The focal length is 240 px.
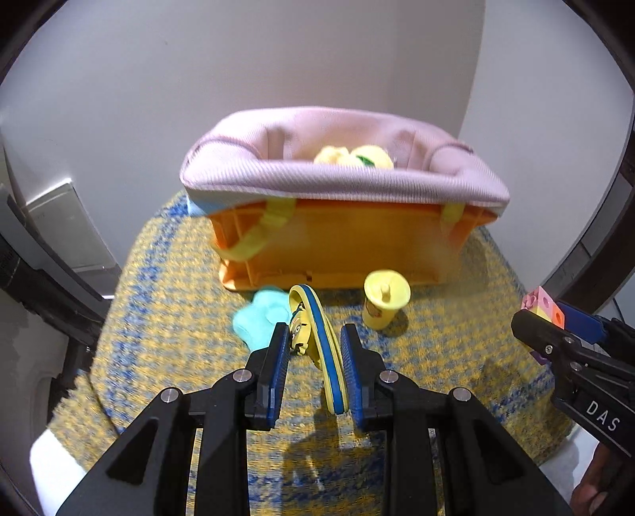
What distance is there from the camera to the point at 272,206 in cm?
17.5

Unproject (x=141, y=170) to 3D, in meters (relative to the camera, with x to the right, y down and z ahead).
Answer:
(-0.352, -0.194, 0.372)

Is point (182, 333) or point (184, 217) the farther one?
point (184, 217)

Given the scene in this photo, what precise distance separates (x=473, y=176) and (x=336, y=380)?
0.725ft

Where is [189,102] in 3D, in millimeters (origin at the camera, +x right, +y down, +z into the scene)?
(-216, -282, 306)

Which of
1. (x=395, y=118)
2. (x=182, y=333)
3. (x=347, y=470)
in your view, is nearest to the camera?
(x=347, y=470)

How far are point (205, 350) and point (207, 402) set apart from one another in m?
0.167

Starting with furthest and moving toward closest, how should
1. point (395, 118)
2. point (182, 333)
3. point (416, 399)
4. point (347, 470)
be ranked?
point (395, 118) > point (182, 333) > point (347, 470) > point (416, 399)

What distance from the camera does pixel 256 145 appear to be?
0.702 feet

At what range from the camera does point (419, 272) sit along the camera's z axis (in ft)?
0.896

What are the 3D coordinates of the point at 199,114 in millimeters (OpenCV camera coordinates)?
(-203, -265, 330)

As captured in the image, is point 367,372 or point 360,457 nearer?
point 367,372

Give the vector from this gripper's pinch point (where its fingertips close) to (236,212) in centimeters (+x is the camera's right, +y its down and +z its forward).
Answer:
(-6.0, -7.6, 4.4)

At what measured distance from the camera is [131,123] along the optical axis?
29.4 centimetres

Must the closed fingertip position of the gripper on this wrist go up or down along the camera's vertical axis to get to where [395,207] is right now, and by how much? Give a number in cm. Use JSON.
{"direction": "up", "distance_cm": 8.3}

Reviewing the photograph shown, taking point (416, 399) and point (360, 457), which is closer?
point (416, 399)

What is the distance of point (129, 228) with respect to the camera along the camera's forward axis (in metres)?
0.461

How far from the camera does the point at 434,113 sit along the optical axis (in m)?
0.383

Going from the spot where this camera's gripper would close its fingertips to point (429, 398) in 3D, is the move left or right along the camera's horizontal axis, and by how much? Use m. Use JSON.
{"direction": "right", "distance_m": 0.037}

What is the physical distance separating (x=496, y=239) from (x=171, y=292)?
0.518 m

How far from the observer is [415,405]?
0.200 ft

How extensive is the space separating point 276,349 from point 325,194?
4.33 inches

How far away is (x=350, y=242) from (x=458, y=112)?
0.423 metres

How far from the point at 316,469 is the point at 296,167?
0.746 ft

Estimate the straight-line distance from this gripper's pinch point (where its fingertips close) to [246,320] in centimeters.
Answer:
10.7

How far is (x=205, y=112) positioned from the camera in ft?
1.078

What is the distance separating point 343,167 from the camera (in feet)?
0.522
